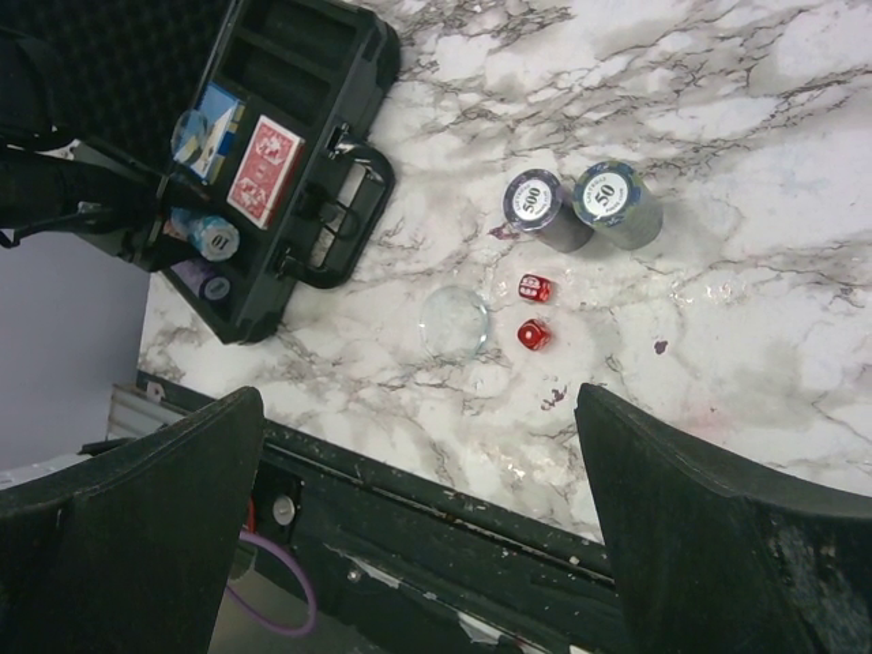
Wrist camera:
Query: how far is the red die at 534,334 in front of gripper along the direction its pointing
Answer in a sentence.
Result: The approach-axis offset between the TCP and the red die at 534,334 is 16.3 cm.
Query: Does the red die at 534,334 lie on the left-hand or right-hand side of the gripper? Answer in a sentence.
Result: Aligning the TCP with the red die at 534,334 requires a shift to the right.
